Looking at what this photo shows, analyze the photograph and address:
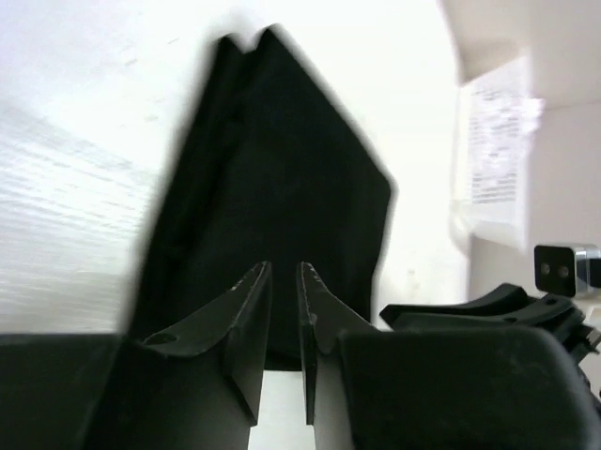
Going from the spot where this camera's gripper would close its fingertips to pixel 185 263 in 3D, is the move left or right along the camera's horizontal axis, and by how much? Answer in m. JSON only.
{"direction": "left", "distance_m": 0.048}

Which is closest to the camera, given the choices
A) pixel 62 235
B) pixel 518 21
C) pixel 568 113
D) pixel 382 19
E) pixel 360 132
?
pixel 62 235

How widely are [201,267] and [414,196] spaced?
35.5 cm

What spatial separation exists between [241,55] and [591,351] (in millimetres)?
289

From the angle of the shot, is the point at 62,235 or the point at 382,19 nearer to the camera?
the point at 62,235

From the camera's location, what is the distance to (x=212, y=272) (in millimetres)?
189

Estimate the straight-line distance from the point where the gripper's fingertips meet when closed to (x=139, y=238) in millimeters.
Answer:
66

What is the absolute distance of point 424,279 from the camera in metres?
0.51

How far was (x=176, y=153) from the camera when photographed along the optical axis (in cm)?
17.6

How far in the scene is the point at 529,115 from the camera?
2.517 feet

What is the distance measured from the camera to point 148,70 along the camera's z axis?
16.4cm

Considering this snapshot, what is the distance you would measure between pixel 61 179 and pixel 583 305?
33.5cm

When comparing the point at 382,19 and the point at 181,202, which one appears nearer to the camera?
the point at 181,202

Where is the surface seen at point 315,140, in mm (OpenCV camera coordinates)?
(16, -62, 252)

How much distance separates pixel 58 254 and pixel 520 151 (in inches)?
34.13

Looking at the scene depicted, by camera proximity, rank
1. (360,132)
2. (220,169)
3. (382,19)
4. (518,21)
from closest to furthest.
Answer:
1. (220,169)
2. (360,132)
3. (382,19)
4. (518,21)

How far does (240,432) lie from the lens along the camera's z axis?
0.08 metres

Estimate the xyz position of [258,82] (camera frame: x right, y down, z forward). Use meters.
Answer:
(-0.020, -0.085, 0.210)

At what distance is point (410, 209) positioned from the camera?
1.507 feet

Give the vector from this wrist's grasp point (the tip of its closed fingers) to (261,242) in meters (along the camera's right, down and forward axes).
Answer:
(-0.014, -0.009, 0.068)

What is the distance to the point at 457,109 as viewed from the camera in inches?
26.23

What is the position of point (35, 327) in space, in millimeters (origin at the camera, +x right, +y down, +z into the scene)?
(-93, 35, 130)

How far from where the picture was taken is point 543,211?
775mm

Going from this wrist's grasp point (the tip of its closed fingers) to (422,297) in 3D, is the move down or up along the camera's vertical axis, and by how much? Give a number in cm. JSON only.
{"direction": "down", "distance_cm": 7.6}

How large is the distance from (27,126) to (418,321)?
24.1cm

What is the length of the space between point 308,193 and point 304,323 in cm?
17.1

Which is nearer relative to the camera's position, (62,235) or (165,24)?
(62,235)
